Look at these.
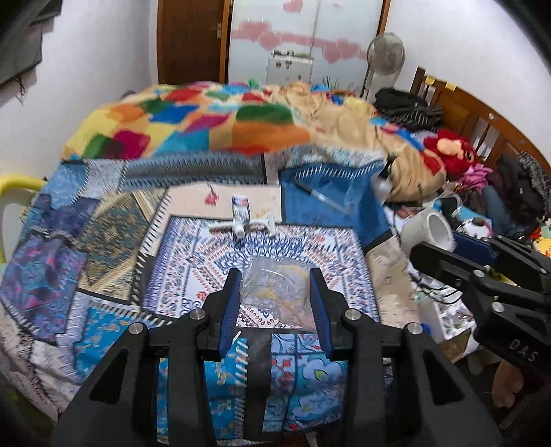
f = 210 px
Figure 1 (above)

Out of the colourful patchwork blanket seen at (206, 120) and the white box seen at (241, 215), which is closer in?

white box

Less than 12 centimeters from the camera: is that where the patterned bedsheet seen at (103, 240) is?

Nope

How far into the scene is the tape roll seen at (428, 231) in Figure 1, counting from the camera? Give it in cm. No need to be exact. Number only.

10

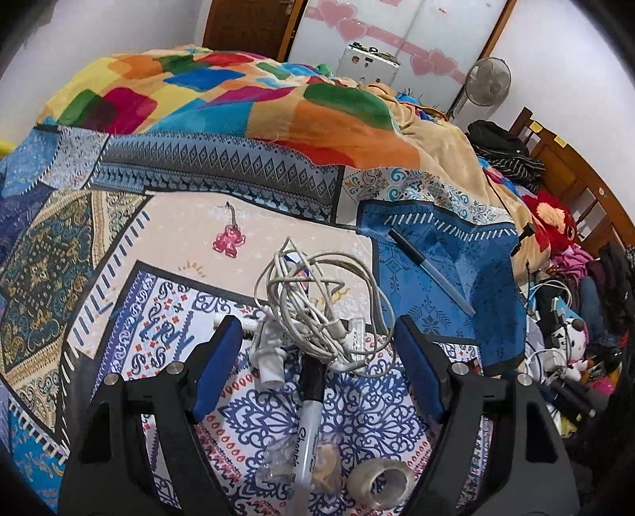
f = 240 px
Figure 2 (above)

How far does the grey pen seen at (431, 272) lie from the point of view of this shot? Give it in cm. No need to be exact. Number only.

23

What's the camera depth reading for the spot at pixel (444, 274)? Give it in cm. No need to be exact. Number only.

24

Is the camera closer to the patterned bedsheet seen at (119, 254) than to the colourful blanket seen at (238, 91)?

Yep

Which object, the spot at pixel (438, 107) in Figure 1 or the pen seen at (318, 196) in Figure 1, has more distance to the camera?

spot at pixel (438, 107) in Figure 1

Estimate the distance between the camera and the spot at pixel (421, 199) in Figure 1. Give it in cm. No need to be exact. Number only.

58

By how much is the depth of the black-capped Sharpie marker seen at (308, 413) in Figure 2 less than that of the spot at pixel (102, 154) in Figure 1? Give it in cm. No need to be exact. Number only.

33

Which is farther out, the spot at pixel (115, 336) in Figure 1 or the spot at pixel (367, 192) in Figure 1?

spot at pixel (367, 192) in Figure 1

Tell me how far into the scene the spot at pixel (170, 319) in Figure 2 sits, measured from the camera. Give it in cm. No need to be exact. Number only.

14

